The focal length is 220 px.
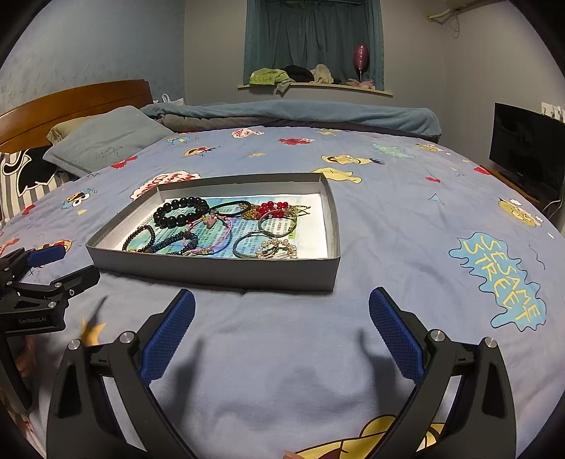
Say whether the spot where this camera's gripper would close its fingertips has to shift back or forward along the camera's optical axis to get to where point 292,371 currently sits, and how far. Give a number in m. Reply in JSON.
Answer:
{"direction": "back", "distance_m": 0.020}

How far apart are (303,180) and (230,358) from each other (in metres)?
0.261

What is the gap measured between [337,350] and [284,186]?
253 mm

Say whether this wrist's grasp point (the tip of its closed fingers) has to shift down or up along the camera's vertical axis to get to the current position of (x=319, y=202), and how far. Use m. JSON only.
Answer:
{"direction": "up", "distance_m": 0.076}

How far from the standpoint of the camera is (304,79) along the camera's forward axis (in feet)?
6.170

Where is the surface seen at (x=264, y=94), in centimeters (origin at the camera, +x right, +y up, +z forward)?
(-15.9, 144.0, 195.8)

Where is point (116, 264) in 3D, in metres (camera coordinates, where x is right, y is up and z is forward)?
(-0.182, -0.037, 0.190)

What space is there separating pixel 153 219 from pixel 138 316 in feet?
0.628

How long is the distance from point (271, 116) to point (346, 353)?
3.826 feet

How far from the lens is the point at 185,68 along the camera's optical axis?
1.798 metres

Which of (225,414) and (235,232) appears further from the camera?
(235,232)

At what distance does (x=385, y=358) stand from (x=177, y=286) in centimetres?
17.9

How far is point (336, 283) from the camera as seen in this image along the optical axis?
17.6 centimetres

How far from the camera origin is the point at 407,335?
0.067m

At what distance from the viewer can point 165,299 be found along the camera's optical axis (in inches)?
6.56

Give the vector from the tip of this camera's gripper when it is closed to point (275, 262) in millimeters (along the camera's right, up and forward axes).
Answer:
(-4, 13, 30)

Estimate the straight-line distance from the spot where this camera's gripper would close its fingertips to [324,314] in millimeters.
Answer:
43

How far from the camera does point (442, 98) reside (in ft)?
5.009

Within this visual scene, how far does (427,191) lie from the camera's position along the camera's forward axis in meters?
0.336

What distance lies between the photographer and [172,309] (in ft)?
0.282

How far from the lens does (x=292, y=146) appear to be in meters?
0.646

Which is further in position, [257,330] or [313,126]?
[313,126]

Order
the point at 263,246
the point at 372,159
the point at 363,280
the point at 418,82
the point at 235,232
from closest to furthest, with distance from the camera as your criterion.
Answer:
the point at 363,280, the point at 263,246, the point at 235,232, the point at 372,159, the point at 418,82

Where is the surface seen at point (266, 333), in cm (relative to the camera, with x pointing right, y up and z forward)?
(-0.9, -6.9, 13.7)

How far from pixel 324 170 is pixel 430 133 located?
0.946 m

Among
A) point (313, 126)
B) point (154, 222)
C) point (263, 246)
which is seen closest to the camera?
point (263, 246)

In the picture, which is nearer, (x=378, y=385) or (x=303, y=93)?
(x=378, y=385)
